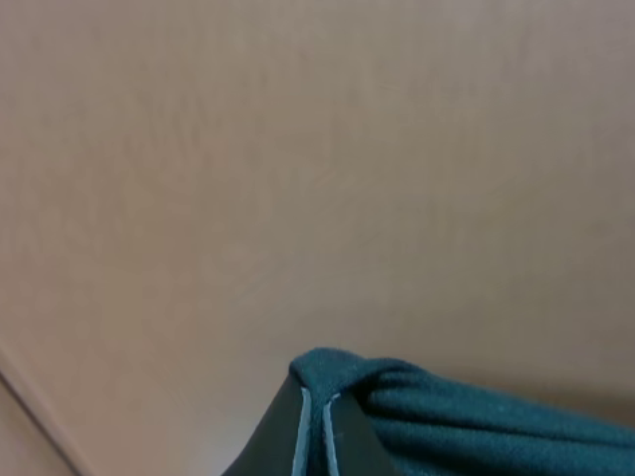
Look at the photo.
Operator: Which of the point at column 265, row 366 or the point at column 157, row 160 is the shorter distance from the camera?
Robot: Measured from the camera, the closer of the point at column 265, row 366 and the point at column 157, row 160 is the point at column 157, row 160.
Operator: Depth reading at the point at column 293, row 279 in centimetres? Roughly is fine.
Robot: The range from the camera to the point at column 293, row 279 is 35 cm.
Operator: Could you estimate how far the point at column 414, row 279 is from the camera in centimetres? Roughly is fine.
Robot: The camera is separated from the point at column 414, row 279 by 34 cm.
